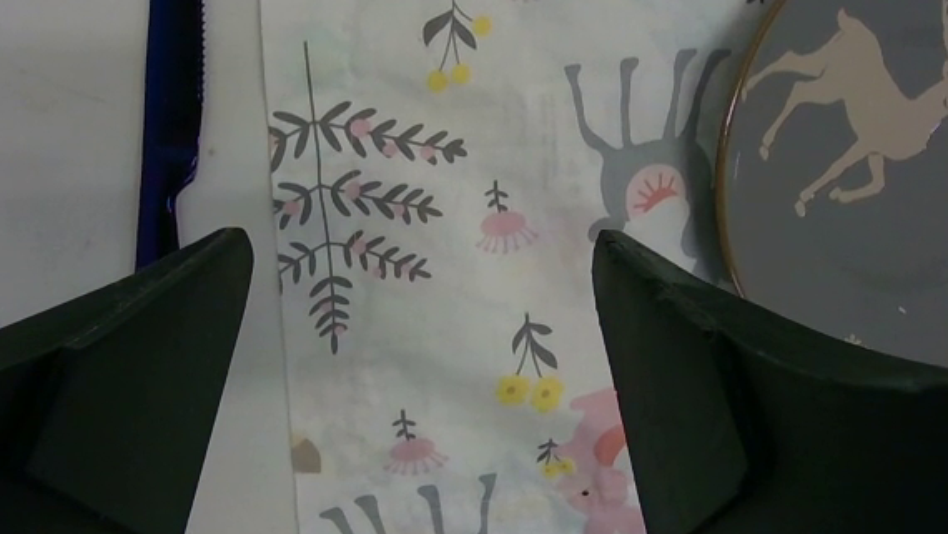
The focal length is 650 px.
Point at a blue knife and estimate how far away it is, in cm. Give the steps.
Location: (175, 25)
Edge pixels: (146, 57), (202, 60)
Size in the image = sqrt((202 - 146)**2 + (60 - 57)**2) = 56 px
Physical size ~ 2.0 cm
Distance = focal length * physical size / size in the image = 650 * 2.0 / 56 = 23.2 cm
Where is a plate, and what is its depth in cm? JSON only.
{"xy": [844, 162], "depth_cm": 27.3}
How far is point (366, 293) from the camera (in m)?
0.25
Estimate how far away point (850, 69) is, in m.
0.27
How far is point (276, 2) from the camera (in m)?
0.23
